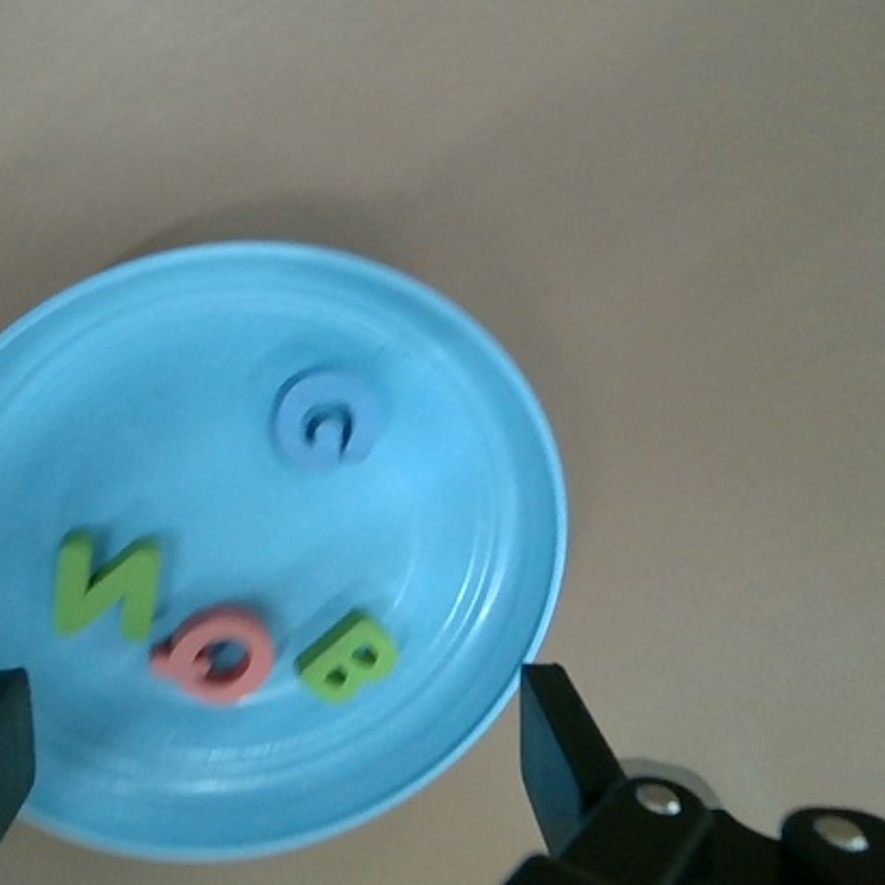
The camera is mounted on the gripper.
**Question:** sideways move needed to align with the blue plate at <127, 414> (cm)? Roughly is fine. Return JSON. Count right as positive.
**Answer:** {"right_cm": -5}

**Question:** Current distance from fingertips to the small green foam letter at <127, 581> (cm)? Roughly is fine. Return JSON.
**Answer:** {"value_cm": 10}

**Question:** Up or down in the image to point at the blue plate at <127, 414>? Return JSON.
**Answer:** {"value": "up"}

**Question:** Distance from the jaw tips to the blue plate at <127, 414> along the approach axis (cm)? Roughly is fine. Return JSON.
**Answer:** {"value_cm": 8}

